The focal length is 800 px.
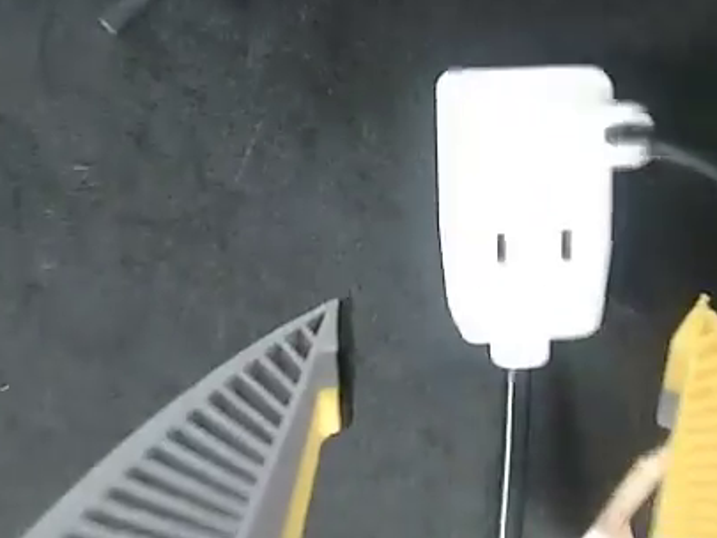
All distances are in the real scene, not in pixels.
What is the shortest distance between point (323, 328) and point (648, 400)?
3.42 inches

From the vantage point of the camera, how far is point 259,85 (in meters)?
0.171

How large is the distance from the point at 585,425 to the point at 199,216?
9.7 cm

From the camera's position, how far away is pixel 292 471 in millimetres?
104

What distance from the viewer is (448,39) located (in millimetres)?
160

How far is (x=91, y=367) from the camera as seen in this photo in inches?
7.87

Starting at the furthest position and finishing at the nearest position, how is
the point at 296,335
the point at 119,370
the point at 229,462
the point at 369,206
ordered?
the point at 119,370, the point at 369,206, the point at 296,335, the point at 229,462

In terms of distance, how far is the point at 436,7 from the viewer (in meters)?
0.159

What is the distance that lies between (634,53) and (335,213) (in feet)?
0.229

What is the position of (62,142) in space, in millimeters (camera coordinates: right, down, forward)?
(-67, -29, 185)

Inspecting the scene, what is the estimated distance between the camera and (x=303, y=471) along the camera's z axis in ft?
0.355

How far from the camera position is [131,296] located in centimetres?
19.2

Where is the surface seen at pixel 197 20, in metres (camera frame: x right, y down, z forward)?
(-0.034, -0.053, 0.170)

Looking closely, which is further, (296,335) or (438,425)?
(438,425)

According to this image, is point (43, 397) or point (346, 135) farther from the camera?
point (43, 397)

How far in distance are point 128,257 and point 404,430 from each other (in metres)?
0.075

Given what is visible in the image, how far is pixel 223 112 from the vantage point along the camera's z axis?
174mm
